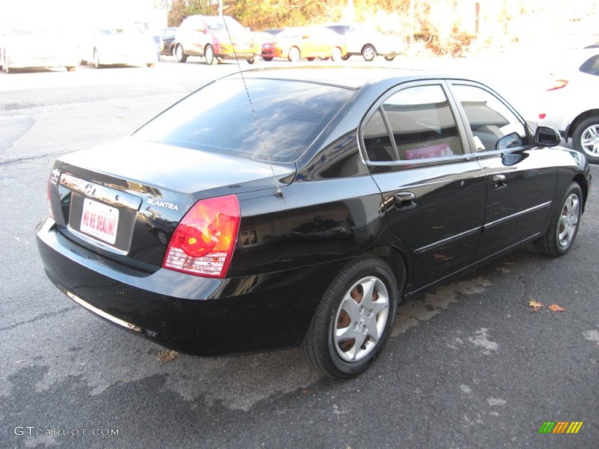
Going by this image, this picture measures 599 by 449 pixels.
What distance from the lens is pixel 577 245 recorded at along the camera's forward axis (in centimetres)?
548

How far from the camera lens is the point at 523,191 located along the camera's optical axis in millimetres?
4285

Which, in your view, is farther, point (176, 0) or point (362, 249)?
point (176, 0)

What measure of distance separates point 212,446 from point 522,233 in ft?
9.57

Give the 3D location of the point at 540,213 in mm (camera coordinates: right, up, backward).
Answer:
(1871, 84, -4617)

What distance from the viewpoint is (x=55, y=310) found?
384 centimetres

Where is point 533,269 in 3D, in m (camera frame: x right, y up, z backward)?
(1.92, -0.37, -4.89)

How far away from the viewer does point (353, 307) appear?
3.12 meters

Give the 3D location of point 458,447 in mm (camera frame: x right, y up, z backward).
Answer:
(723, -1016, -2705)

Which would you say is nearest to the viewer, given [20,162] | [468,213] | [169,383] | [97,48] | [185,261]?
[185,261]

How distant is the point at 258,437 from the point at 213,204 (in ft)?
3.56

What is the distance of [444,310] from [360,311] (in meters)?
1.13

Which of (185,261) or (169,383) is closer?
(185,261)

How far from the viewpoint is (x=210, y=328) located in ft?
8.64

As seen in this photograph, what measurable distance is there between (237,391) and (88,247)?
3.47ft

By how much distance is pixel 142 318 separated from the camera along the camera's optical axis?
2691 millimetres

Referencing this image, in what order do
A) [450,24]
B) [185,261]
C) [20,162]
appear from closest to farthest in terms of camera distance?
[185,261], [20,162], [450,24]

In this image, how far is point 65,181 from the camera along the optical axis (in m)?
3.12

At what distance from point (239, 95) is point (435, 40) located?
3026 centimetres

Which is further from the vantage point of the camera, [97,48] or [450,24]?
[450,24]

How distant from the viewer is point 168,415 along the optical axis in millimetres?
2854

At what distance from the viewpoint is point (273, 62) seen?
82.8 ft

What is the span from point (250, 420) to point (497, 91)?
3048mm
